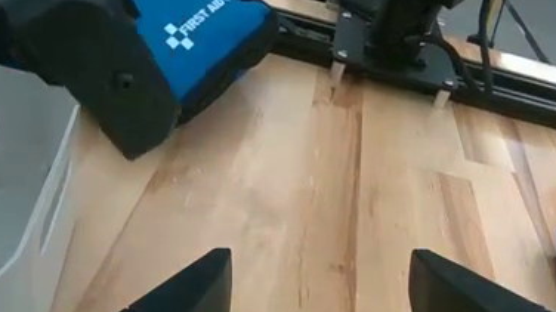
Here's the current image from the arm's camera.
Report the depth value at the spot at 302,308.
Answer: About 252 millimeters.
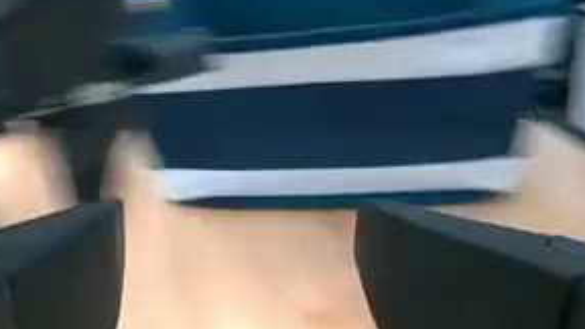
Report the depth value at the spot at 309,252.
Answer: About 413 millimeters.
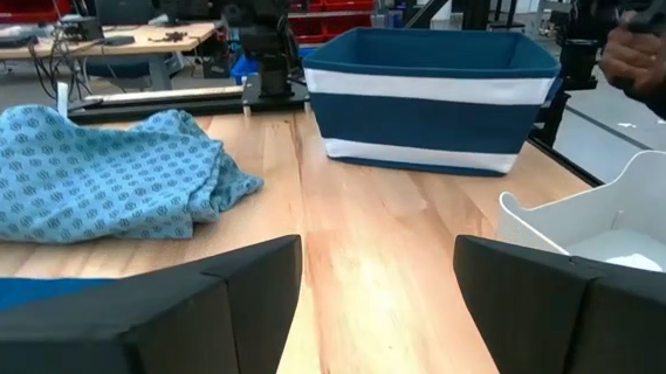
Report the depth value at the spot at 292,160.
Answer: About 508 millimeters.
